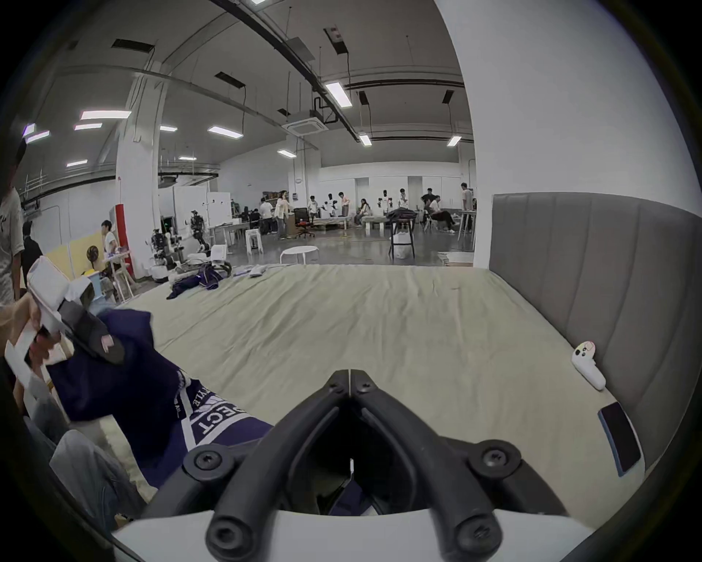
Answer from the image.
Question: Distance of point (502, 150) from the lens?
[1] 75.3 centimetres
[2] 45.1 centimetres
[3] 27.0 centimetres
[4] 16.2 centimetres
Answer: [1]

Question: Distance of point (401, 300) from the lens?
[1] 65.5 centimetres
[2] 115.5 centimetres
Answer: [1]

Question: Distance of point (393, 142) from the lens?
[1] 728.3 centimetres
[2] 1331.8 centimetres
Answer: [1]

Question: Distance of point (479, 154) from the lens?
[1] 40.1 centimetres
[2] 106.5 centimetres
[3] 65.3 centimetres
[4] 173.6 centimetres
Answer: [2]

